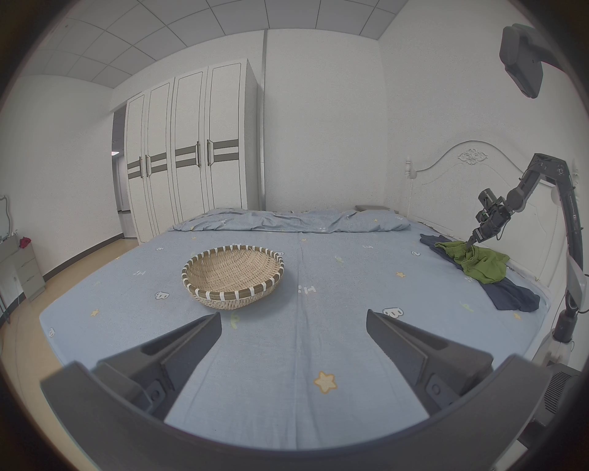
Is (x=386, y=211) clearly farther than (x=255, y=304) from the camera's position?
Yes

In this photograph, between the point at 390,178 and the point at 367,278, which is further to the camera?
the point at 390,178

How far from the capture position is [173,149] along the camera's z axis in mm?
1206

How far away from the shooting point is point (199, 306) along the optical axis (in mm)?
340

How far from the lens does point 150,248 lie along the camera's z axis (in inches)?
25.54

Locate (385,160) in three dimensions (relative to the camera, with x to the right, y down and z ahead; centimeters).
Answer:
(116.8, -96.0, 175.2)

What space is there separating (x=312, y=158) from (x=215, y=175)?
1.101 metres

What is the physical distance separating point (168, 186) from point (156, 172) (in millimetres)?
227

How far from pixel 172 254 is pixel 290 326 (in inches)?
24.53

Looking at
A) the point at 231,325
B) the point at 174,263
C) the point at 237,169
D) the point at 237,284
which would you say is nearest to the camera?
the point at 231,325

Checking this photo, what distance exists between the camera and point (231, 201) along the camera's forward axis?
1.411m

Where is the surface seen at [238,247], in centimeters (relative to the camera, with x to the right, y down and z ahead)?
(-19.4, 4.0, 53.2)

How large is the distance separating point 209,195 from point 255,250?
1.161m

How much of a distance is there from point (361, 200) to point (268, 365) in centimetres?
202.4

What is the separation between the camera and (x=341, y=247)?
2.271 feet

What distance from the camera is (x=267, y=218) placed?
99.0 centimetres

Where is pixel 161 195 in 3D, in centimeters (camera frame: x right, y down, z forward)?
(-140.4, -42.5, 134.8)

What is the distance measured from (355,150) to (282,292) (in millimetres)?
1931

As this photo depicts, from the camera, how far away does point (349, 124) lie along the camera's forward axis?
161.2 cm

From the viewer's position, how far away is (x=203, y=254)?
1.511ft

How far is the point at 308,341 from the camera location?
270mm

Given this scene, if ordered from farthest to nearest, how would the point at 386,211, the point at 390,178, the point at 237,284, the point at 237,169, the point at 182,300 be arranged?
the point at 390,178
the point at 237,169
the point at 386,211
the point at 237,284
the point at 182,300

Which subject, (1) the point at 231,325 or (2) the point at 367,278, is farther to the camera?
(2) the point at 367,278
